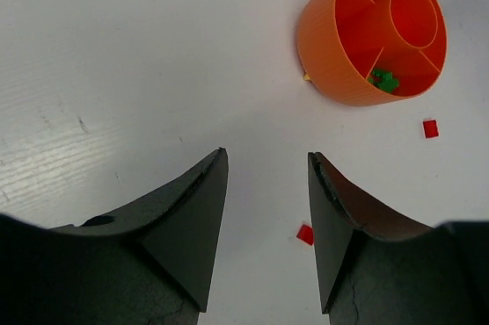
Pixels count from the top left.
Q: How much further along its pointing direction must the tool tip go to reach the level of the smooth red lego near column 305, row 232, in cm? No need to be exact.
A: Approximately 6 cm.
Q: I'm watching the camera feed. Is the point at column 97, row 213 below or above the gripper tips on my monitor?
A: Below.
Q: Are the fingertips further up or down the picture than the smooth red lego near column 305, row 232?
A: Up.
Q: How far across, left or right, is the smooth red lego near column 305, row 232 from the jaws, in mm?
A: 33 mm to the right.
